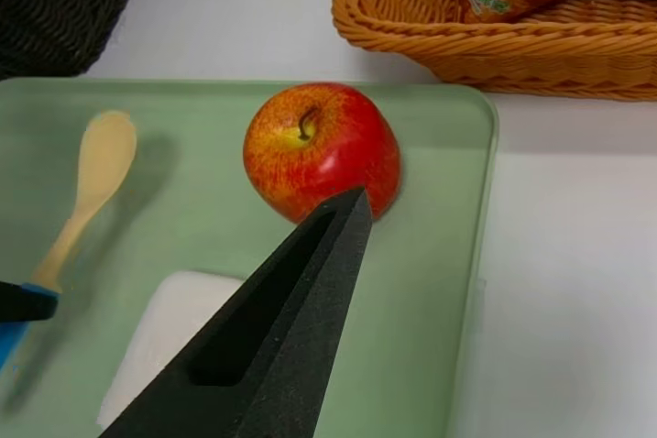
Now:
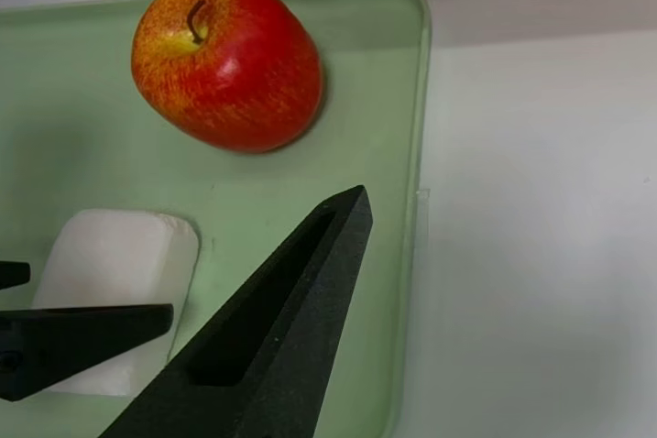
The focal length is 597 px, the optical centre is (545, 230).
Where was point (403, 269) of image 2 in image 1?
[458, 353]
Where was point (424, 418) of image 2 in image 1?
out of view
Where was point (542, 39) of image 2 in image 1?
[597, 155]
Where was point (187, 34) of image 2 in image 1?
[295, 130]
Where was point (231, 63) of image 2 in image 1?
[332, 161]
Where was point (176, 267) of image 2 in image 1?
hidden
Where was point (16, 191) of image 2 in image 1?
[114, 243]
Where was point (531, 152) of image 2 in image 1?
[580, 257]
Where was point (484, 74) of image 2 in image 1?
[542, 181]
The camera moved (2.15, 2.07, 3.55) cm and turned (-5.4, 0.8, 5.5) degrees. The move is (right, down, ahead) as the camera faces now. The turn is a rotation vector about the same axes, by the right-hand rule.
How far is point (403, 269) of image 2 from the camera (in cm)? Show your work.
In image 1: (458, 353)
Lens distortion: small
Without the rotation = (458, 353) rotated by (5.4, -0.8, -5.5) degrees = (460, 304)
Disparity in x = 460 - 403 = 57 px
Pixels from centre = 460 - 545 = -85 px
Depth = (focal length * move right - pixels from centre * move ahead) / disparity = (597 * 2.15 - (-85) * 3.55) / 57 = (1283.55 - (-301.75)) / 57 = 1585.3 / 57 = 27.8 cm
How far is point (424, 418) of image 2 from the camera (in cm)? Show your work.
In image 1: out of view, so can't triangulate
Depth by eye ≈ 25.9 cm
